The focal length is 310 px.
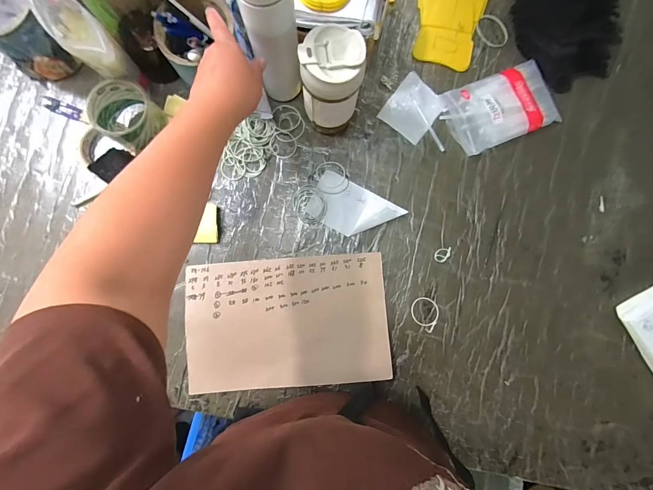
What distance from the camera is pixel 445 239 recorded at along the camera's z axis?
1.683ft

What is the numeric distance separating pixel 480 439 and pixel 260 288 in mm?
426

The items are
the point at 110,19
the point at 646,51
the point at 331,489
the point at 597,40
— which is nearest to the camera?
the point at 331,489

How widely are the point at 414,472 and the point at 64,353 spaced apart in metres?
0.240

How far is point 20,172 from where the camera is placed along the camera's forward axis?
0.498 m

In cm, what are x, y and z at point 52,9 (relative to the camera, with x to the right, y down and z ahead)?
(-34.6, -29.7, 38.8)

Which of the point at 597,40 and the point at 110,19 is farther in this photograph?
the point at 597,40

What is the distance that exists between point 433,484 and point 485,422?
34.8 cm

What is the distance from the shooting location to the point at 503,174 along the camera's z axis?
0.520m

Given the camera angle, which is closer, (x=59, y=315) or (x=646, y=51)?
(x=59, y=315)

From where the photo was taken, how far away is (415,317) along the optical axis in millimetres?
504

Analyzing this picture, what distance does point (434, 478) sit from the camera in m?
0.224

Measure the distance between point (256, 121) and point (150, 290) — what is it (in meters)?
0.351

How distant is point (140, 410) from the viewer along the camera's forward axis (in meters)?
0.177

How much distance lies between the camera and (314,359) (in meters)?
0.489

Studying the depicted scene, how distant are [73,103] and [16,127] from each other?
101mm

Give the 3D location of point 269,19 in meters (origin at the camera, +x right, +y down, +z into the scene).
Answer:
(-0.062, -0.245, 0.335)

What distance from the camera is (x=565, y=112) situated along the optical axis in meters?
0.527

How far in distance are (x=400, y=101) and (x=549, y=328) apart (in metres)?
0.448

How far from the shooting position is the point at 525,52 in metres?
0.522

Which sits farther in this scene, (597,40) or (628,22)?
(628,22)

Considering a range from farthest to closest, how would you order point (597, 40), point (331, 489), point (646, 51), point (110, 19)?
point (646, 51) → point (597, 40) → point (110, 19) → point (331, 489)

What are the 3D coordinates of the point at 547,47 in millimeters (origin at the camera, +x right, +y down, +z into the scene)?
(358, -320, 500)
